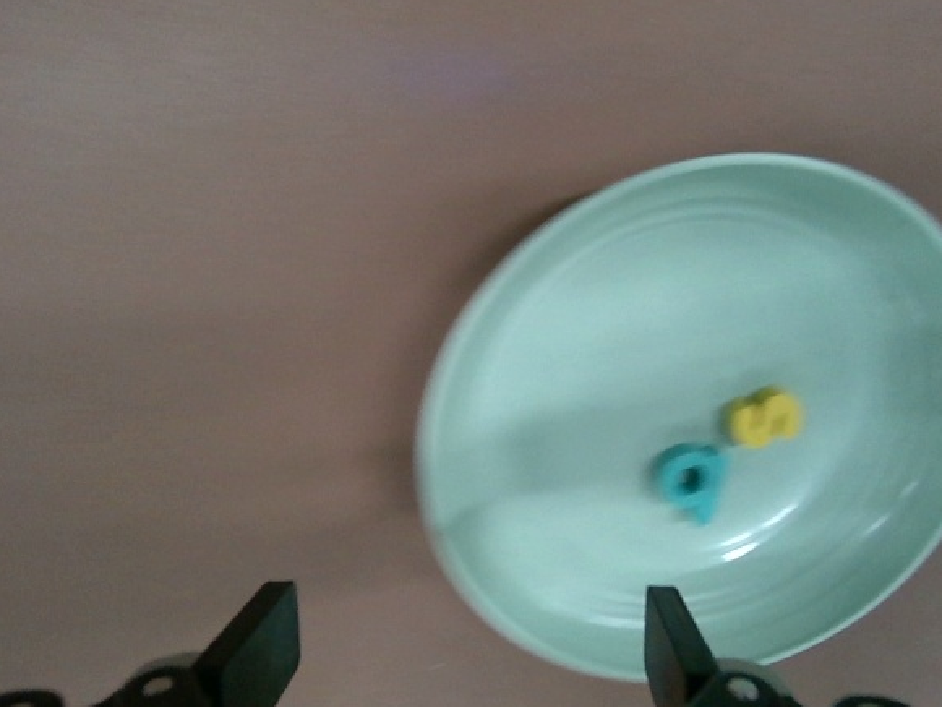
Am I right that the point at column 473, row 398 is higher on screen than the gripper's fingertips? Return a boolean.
True.

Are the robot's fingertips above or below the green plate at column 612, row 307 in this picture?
The robot's fingertips appear below the green plate at column 612, row 307 in the picture.

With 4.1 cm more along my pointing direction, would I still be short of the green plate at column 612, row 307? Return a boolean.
True

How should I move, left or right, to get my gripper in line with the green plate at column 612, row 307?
The answer is right.

